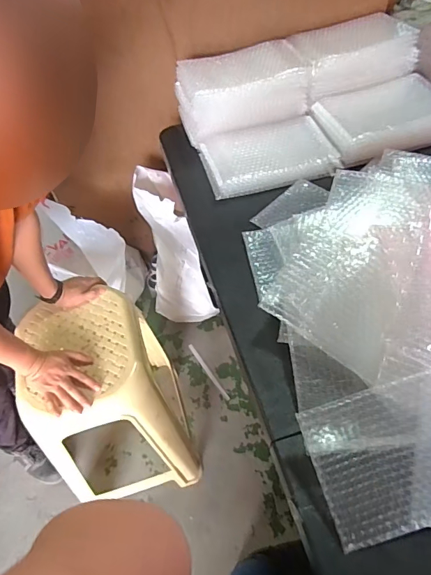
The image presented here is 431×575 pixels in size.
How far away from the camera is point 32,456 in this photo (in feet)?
4.287

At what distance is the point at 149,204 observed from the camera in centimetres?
130.3

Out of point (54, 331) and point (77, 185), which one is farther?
point (77, 185)

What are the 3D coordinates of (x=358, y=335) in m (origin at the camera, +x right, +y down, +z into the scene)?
(0.224, 0.076, 0.663)

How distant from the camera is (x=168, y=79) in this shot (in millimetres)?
1195

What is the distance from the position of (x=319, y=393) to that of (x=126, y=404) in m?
0.430

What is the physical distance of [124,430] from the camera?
1417 millimetres

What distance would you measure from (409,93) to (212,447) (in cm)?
116.9

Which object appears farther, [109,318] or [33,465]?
[33,465]

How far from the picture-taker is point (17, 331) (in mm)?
976

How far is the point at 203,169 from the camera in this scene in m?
1.069

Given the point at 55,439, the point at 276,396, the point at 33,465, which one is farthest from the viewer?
the point at 33,465

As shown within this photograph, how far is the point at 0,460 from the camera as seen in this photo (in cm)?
145.2

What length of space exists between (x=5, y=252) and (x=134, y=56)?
68.0 centimetres

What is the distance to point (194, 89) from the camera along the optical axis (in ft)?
3.219

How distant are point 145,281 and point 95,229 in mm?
479

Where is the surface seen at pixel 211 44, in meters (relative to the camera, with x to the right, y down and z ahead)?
(-0.010, -0.644, 1.118)

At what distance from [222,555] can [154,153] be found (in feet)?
4.069

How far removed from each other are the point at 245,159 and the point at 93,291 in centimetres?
48.0

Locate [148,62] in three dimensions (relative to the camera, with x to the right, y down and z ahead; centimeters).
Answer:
(-18.3, -61.8, 115.8)

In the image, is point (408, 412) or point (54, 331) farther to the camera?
point (54, 331)

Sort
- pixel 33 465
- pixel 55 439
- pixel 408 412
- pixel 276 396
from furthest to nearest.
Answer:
pixel 33 465 > pixel 55 439 > pixel 276 396 > pixel 408 412

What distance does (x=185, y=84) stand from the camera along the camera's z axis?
104.6cm
